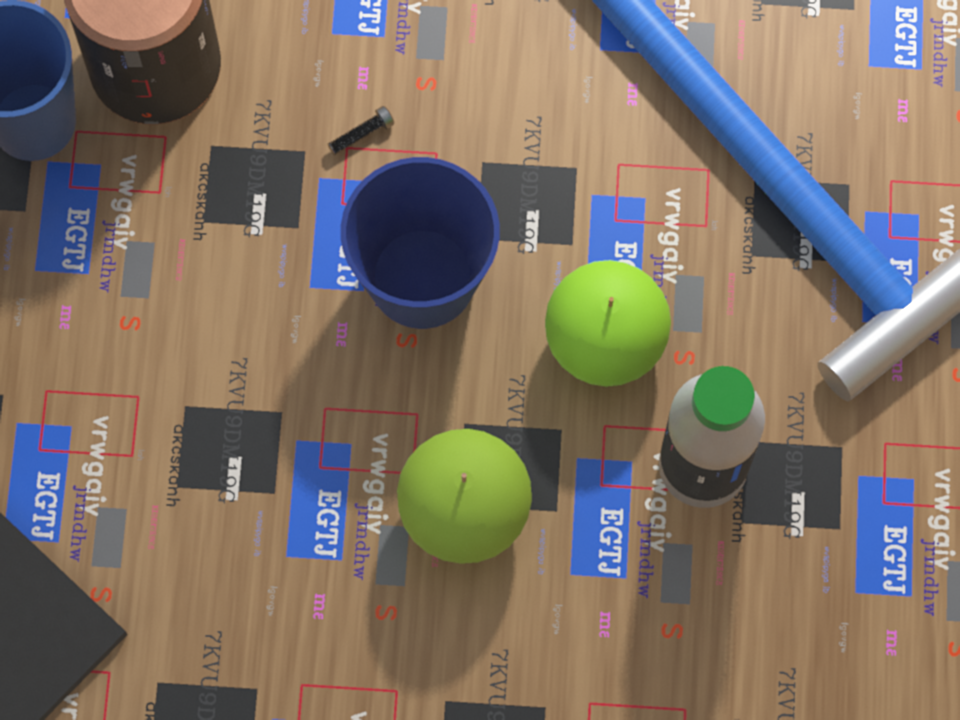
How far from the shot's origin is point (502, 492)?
142.7cm

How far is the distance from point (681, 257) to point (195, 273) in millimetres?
265

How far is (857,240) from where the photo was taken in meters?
1.505

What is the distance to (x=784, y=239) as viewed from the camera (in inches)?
60.29

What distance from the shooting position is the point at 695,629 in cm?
146.7

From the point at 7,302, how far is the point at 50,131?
9.6 centimetres

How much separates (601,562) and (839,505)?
131 millimetres

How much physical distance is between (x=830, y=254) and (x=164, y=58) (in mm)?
371

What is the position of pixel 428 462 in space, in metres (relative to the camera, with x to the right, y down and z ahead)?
(-0.026, 0.053, 1.433)

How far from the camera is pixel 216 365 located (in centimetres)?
150.9

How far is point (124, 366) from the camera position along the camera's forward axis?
4.951 ft

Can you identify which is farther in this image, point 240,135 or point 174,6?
point 240,135

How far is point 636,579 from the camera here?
1.475 meters

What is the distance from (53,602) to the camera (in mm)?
1461

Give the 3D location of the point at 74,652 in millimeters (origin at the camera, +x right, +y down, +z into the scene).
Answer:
(-211, 152, 1453)
